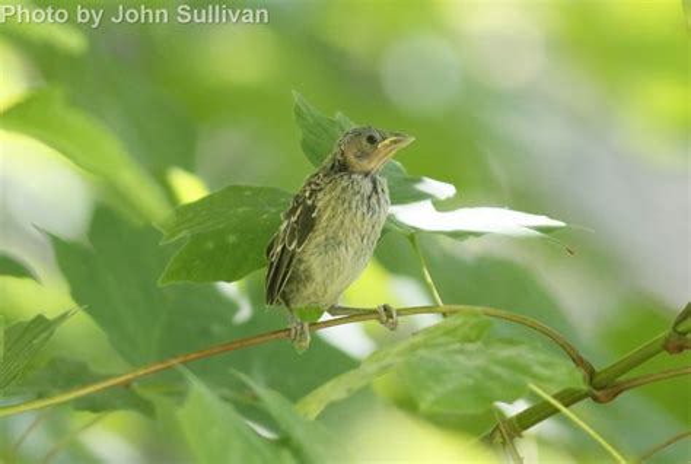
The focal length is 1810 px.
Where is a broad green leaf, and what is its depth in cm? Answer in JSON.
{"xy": [178, 312], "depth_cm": 99.2}
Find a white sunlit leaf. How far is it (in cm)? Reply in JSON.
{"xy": [471, 221], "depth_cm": 77.3}
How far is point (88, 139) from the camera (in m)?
0.950
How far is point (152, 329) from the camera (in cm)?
97.7
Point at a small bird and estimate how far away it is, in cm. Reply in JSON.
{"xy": [333, 229], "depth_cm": 87.0}
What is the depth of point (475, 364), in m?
0.673
